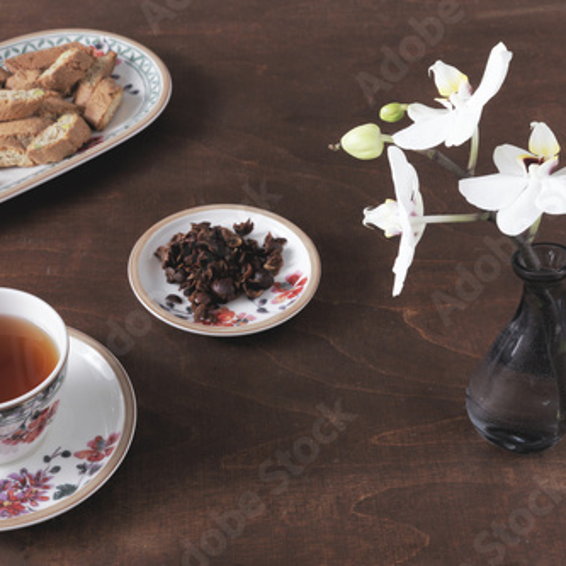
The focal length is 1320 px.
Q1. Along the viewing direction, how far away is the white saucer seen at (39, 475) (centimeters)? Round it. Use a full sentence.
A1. The estimated depth of the white saucer seen at (39, 475) from the camera is 71 cm.

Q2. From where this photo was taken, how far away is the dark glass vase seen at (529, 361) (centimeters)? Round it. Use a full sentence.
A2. Relative to the camera, the dark glass vase seen at (529, 361) sits at a depth of 69 cm.

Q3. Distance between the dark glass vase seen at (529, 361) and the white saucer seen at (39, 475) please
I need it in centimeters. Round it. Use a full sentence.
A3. A string stretched from the dark glass vase seen at (529, 361) to the white saucer seen at (39, 475) would measure 27 cm.

